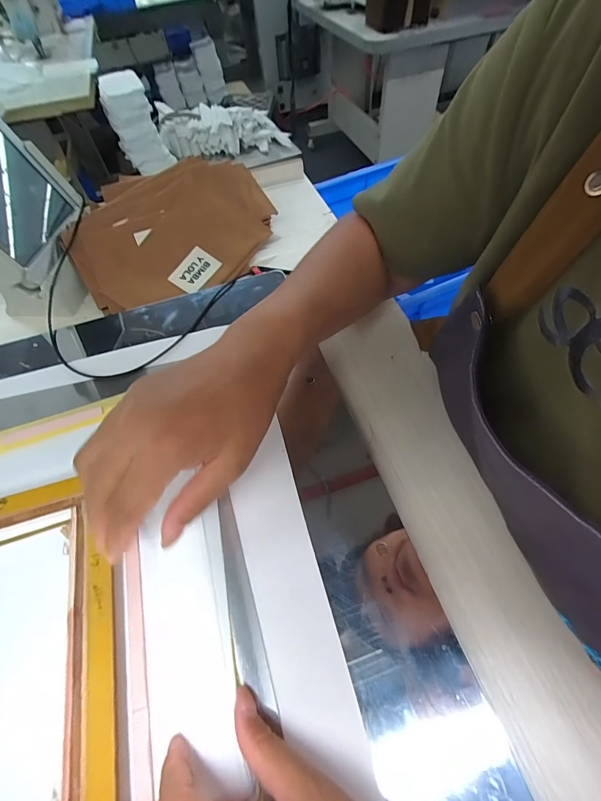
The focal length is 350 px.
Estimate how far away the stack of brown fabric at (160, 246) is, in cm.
45.3
